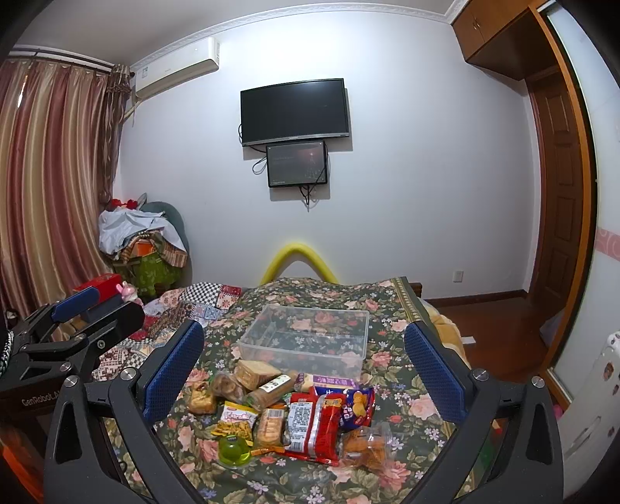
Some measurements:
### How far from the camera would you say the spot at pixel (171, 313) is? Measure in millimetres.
Around 1042 millimetres.

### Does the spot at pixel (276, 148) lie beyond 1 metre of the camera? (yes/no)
yes

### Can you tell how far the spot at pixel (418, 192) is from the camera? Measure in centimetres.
Looks like 146.5 centimetres.

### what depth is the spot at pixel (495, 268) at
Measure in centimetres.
Roughly 153.1 centimetres.

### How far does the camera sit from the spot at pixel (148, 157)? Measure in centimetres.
About 163.5 centimetres.

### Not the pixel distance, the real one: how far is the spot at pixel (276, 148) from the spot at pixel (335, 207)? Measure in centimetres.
Approximately 55.9 centimetres.

